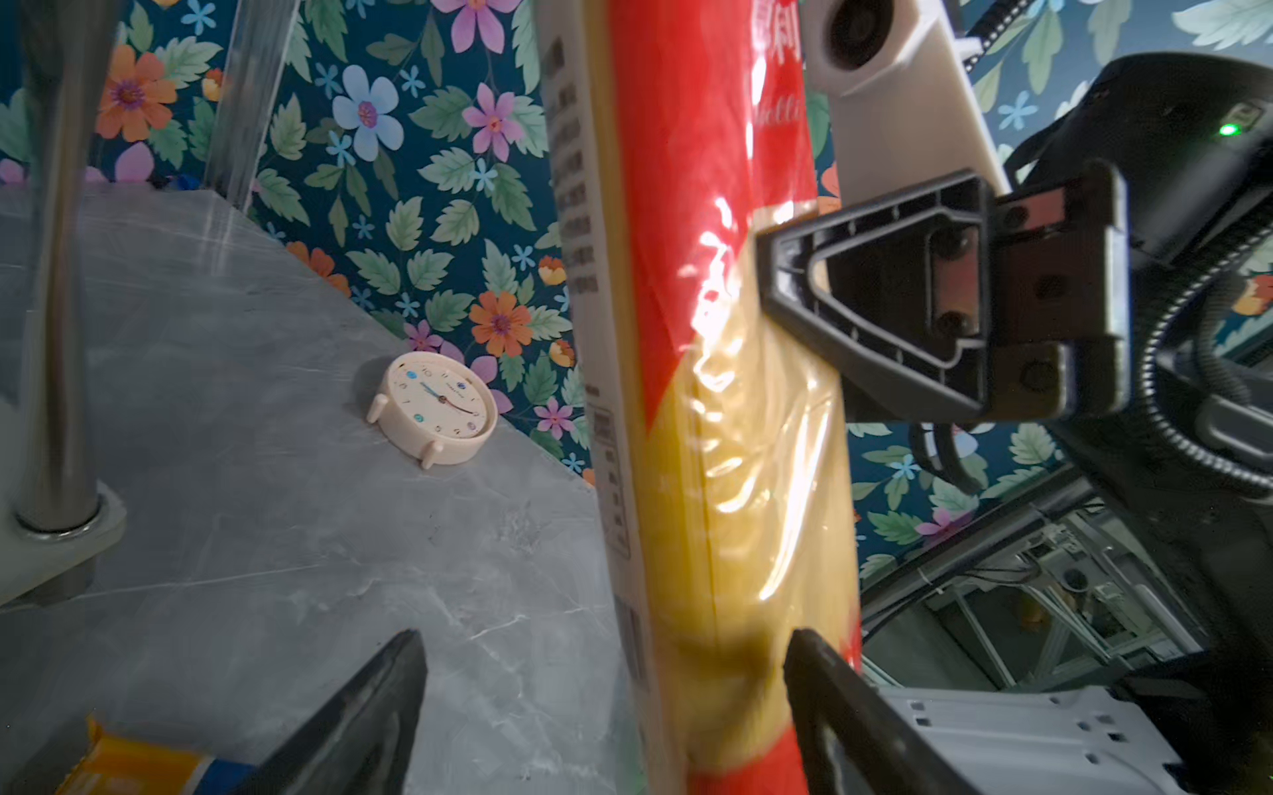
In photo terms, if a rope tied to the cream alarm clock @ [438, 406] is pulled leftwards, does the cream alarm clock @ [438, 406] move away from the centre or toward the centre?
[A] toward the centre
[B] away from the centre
B
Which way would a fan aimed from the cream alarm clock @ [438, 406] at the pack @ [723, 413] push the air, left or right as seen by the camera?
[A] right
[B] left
A
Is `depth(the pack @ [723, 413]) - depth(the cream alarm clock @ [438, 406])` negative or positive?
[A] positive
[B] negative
B
